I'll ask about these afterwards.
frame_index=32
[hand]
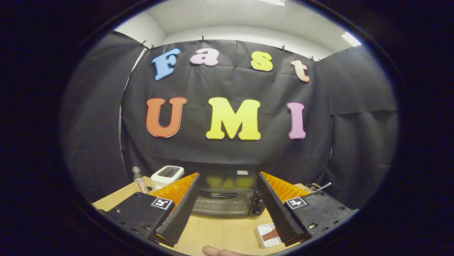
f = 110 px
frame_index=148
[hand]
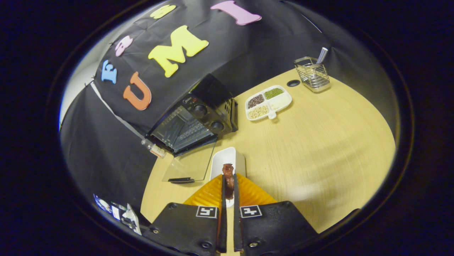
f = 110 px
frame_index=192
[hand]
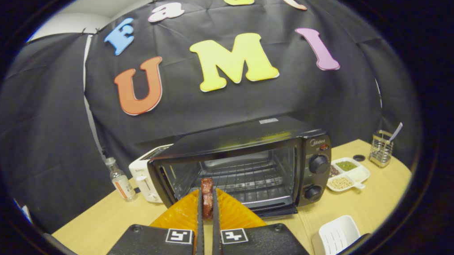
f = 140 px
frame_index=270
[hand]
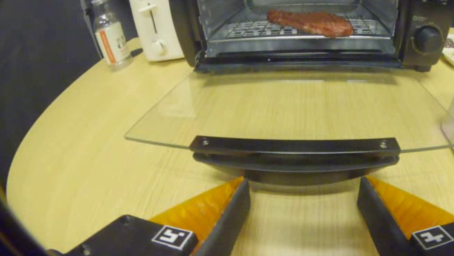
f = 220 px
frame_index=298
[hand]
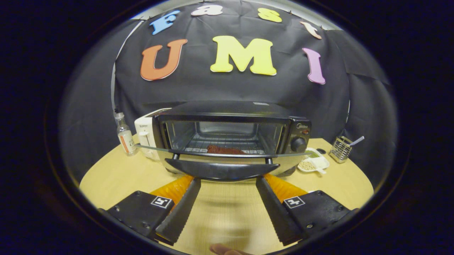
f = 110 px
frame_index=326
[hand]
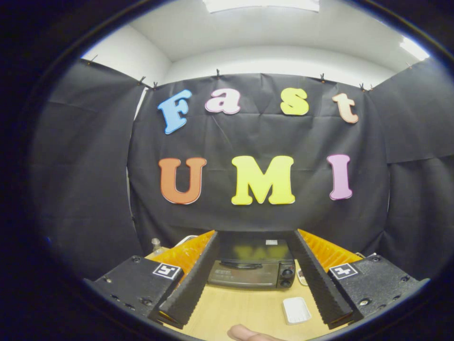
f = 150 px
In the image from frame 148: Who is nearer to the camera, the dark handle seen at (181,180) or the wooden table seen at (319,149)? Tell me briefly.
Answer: The wooden table, I think.
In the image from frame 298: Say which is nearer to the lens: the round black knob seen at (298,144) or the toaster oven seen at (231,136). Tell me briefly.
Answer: Should be the round black knob.
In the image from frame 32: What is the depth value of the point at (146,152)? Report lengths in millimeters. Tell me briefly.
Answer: 760 mm from the camera.
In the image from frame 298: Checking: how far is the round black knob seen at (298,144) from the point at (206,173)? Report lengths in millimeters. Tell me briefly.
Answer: Approximately 192 mm.
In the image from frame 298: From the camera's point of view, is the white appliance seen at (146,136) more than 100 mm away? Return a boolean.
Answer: true
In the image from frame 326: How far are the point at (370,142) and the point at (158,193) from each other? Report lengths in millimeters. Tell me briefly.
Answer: I get 1473 mm.
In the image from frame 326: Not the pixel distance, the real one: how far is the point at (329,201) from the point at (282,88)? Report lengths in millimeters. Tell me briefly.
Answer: roughly 909 mm
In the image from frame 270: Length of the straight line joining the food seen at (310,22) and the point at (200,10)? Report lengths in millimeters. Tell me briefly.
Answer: 148 mm
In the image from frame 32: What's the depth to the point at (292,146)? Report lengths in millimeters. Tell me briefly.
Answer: Roughly 816 mm.
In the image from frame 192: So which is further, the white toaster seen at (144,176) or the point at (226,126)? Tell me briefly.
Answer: The point at (226,126) is the more distant one.
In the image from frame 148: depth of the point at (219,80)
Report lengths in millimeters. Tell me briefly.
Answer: It's about 602 mm away.
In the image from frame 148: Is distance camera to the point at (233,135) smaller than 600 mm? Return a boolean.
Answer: true
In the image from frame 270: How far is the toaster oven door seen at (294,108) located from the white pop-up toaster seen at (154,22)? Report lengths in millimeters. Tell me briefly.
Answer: 304 mm or so.
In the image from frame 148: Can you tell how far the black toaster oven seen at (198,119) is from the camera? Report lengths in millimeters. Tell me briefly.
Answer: It's about 321 mm away.
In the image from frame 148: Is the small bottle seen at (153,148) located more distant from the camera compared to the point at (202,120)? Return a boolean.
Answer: true
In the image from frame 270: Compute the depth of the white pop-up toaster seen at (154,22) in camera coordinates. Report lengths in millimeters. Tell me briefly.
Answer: It's about 347 mm away.
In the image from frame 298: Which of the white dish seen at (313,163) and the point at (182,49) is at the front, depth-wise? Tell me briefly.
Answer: The white dish seen at (313,163), it seems.
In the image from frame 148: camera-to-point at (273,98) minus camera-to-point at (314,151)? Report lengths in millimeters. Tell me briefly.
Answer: That's about 169 mm.
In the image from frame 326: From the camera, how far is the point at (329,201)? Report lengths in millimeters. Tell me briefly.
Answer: The camera is 703 mm from the point at (329,201).
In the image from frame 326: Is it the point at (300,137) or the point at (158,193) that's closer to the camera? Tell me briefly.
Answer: The point at (300,137).
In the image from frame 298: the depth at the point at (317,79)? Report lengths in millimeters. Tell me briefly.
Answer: Close to 507 mm.
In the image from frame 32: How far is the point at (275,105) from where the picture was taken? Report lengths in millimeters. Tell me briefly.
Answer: Depth: 825 mm.
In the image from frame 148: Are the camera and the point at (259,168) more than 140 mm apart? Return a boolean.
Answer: true
